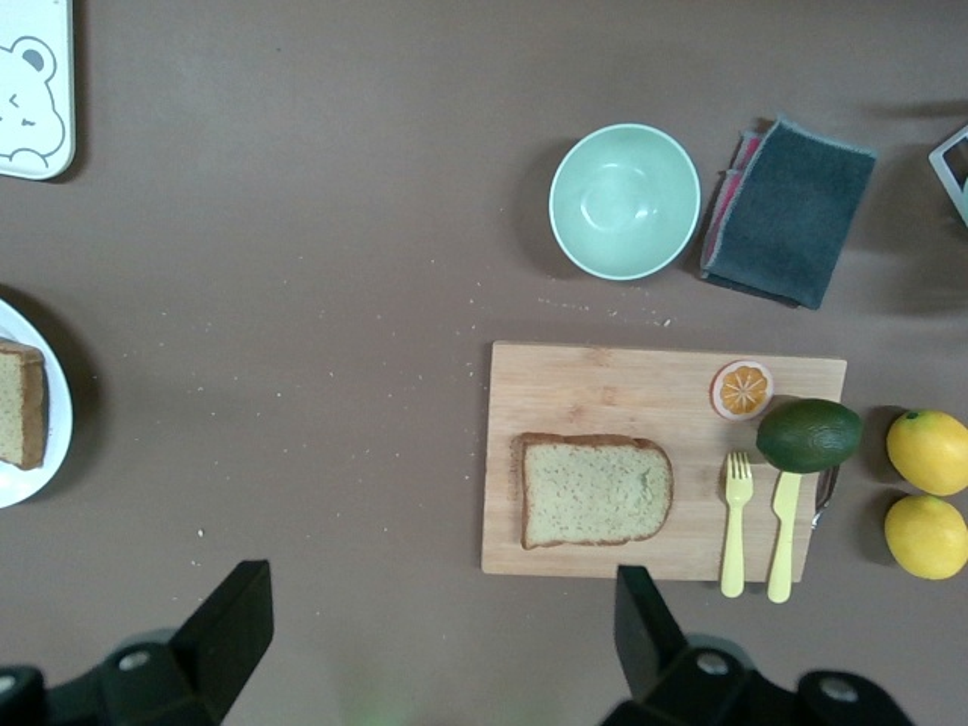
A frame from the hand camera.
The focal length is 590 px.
1. What forward distance along the gripper's axis separates the fingertips from the cutting board located at x=555, y=389? A rough figure will do.
15 in.
2. Left or right: which way must the jaws travel to line up with the cutting board located at x=555, y=389?
Right.
